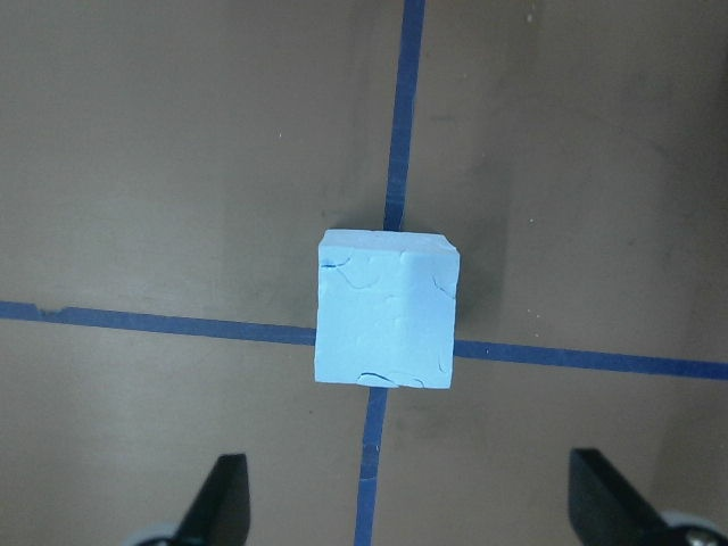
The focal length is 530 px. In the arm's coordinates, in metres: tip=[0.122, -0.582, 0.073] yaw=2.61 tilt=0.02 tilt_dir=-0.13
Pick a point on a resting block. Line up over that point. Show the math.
Resting block: at (388, 283)
Spot straight below the gripper: (395, 380)
Gap right in the picture ~ -0.003 m
Gap up in the picture ~ 0.045 m
Picture right, in the arm's axes = (cos(yaw), sin(yaw)) = (cos(2.61), sin(2.61)) = (-0.862, 0.507)
Picture up, in the arm's axes = (-sin(yaw), cos(yaw)) = (-0.507, -0.862)
Move = gap right * picture right + gap up * picture up = -0.003 * (-0.862, 0.507) + 0.045 * (-0.507, -0.862) = (-0.020, -0.040) m
New position = tip + move = (0.122, -0.582) + (-0.020, -0.040) = (0.102, -0.622) m
Distance to move = sqrt((-0.020)**2 + (-0.040)**2) = 0.045 m
Lined up before the move (within 0.02 m)? 0.045 >= 0.02, so no
